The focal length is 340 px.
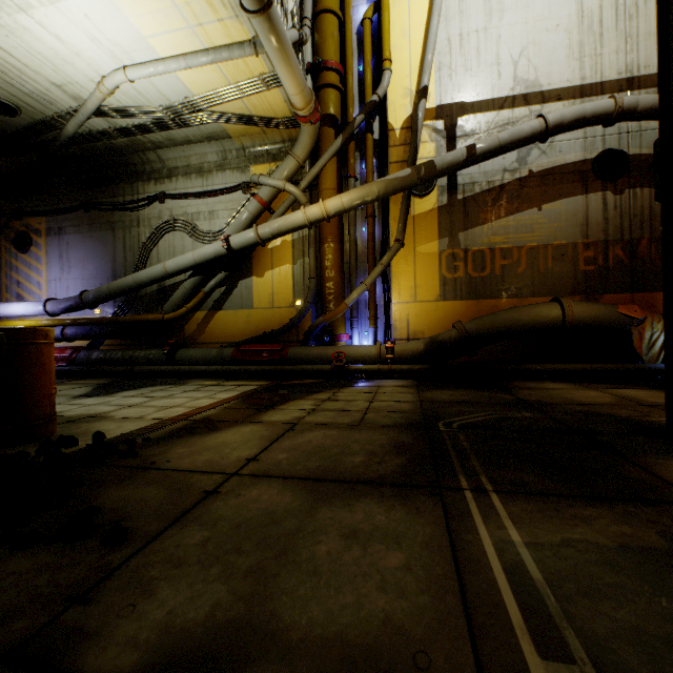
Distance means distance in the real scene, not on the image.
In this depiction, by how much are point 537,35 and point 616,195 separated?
15.6 ft

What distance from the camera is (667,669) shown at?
3.33 ft

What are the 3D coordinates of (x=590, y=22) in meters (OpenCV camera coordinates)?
(6.54, -8.08, 8.66)

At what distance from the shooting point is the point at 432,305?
9.48 meters

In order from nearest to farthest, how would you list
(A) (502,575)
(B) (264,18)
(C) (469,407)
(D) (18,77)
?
1. (A) (502,575)
2. (C) (469,407)
3. (B) (264,18)
4. (D) (18,77)

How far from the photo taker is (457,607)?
1264 mm

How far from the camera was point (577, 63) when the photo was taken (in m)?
8.72

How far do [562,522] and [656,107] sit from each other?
395 inches

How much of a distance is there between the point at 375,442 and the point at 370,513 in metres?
1.32

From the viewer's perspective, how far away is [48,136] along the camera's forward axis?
392 inches

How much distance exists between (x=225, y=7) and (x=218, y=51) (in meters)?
0.84

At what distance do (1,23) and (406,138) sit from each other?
899cm

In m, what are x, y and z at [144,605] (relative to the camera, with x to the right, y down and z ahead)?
(-0.75, 1.04, 1.31)

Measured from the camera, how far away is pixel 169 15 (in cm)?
635

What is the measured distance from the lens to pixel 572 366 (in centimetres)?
729

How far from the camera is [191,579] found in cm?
144

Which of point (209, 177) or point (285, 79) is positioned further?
point (209, 177)

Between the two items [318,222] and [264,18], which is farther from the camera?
[318,222]

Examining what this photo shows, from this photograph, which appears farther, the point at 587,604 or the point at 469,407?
the point at 469,407

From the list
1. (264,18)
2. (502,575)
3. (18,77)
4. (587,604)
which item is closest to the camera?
(587,604)

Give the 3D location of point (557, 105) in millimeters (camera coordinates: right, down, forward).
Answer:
(5802, -6050, 8820)

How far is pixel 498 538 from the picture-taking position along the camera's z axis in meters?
1.68

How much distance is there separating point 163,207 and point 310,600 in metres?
12.6
